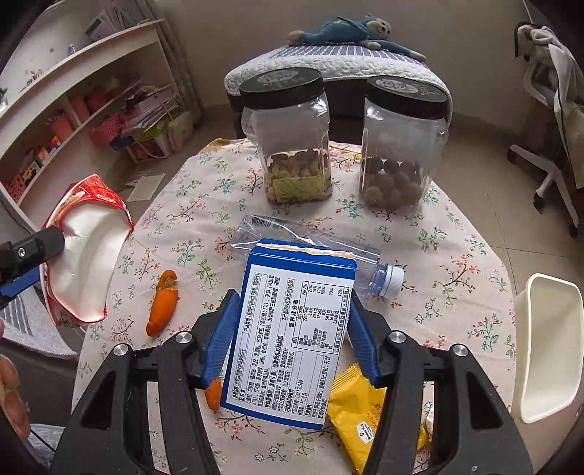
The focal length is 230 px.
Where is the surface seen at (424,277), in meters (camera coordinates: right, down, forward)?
(0.149, 0.044, 0.221)

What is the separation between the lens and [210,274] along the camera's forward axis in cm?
26.3

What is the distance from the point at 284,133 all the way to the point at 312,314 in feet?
0.62

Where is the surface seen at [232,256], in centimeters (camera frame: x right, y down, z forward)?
(-7.5, 2.1, 27.4)

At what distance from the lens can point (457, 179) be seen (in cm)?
63.6

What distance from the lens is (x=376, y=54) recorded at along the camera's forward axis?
0.40m

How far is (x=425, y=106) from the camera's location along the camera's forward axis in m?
0.16

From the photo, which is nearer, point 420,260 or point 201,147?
point 420,260

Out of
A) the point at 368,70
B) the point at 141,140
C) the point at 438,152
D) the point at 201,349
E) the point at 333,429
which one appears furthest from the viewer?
the point at 141,140

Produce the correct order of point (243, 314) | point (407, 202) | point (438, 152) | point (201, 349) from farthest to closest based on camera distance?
point (407, 202), point (438, 152), point (243, 314), point (201, 349)

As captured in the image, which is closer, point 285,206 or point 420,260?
point 420,260

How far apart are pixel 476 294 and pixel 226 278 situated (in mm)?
303

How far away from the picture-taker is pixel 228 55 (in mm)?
813

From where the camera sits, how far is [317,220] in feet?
0.93

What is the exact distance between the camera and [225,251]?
10.94 inches

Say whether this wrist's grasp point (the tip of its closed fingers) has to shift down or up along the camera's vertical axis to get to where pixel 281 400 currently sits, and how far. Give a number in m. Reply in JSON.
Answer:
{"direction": "down", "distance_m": 0.040}

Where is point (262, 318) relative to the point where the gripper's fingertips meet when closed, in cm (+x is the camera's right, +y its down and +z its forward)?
(-1.5, 0.1, -2.7)

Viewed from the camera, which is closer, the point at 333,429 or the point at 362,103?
the point at 333,429

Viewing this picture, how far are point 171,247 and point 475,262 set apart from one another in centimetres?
42.1

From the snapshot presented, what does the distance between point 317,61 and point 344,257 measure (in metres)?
0.50

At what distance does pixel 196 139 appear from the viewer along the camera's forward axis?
1.04m

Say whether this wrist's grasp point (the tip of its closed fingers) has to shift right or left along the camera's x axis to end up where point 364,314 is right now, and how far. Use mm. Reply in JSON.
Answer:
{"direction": "right", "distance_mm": 31}

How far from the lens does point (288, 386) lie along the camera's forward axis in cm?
8.9

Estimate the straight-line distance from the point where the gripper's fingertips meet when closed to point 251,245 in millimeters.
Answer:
114

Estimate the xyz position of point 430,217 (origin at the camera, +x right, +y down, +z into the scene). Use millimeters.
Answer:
(186, -29, 261)

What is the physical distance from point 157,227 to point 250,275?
0.30 m

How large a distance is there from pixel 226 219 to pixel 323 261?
0.763 feet
